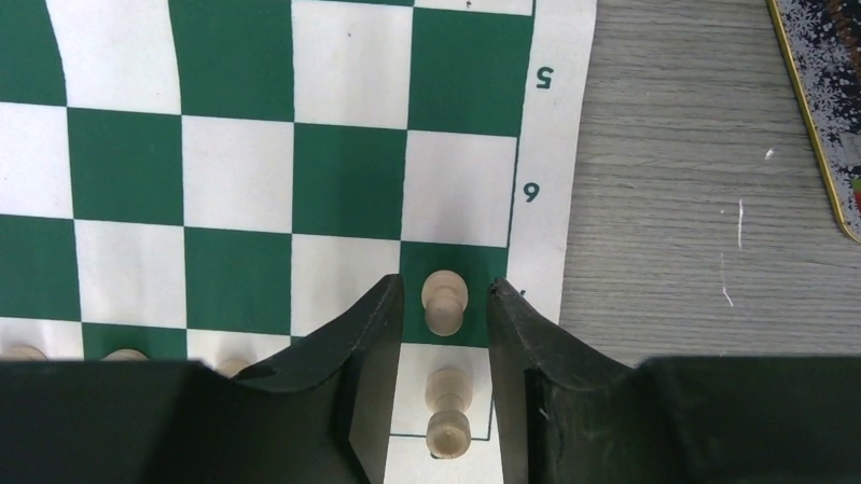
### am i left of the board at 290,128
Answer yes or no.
no

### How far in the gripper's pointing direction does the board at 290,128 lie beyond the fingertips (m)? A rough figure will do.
0.04 m

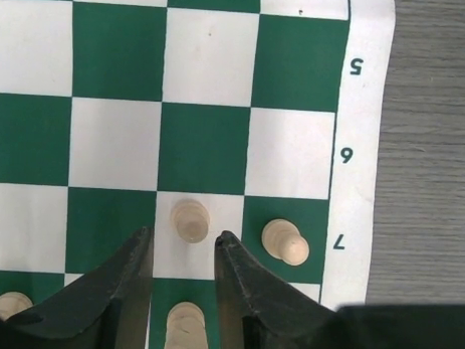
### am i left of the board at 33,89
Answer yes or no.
no

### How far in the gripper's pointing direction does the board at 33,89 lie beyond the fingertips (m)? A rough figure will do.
0.06 m

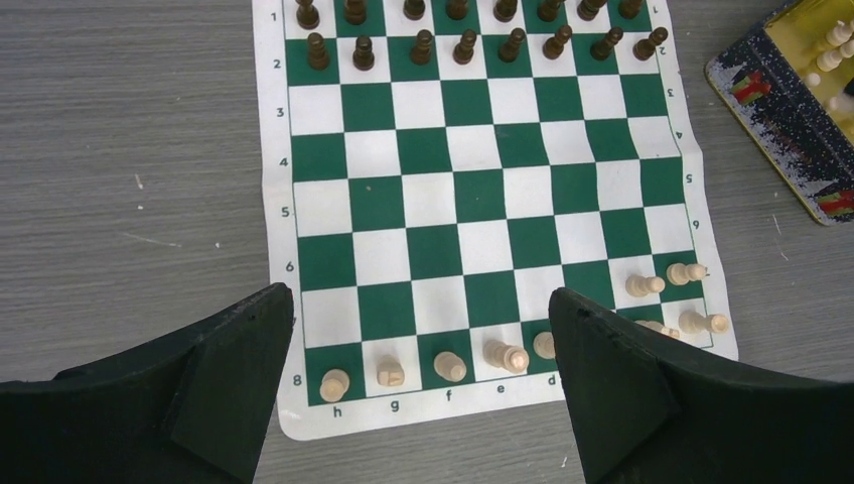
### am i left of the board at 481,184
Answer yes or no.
yes

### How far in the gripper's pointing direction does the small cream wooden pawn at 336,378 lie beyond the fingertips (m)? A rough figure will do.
0.03 m

